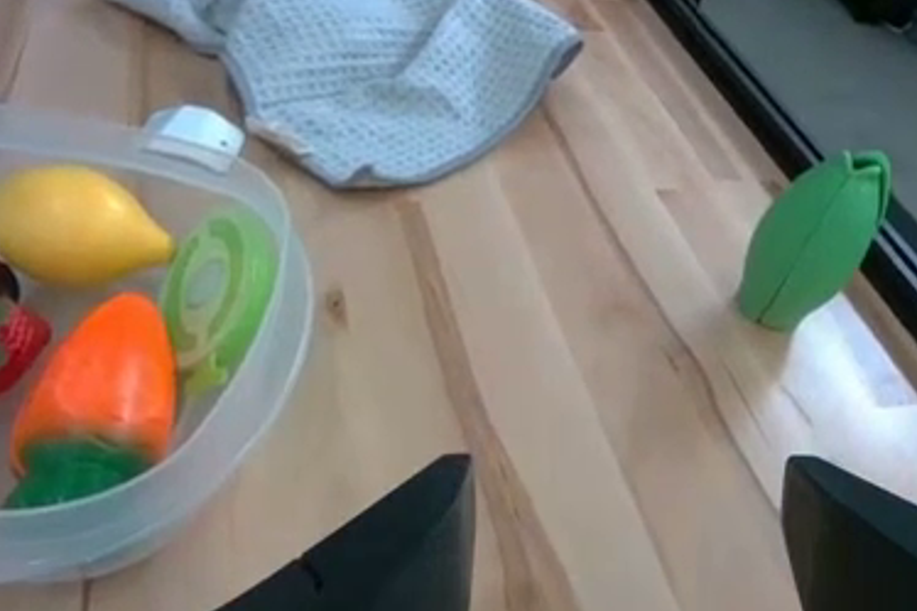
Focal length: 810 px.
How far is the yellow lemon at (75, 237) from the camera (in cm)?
27.9
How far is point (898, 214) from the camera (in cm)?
231.5
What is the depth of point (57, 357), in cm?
23.0
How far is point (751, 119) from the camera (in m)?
0.528
